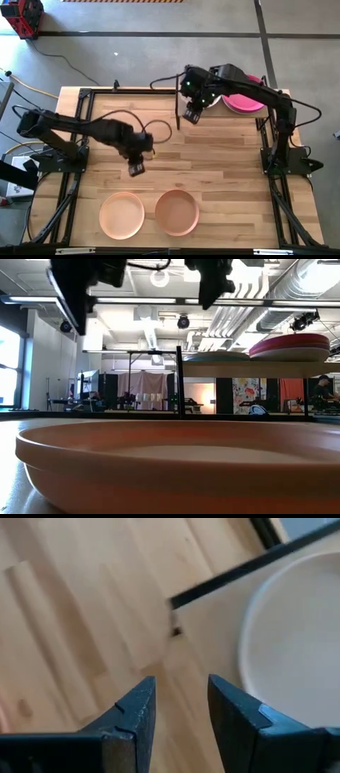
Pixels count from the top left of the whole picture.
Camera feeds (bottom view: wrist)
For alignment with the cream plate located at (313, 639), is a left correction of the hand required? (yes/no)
no
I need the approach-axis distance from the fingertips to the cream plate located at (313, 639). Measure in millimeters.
119 mm
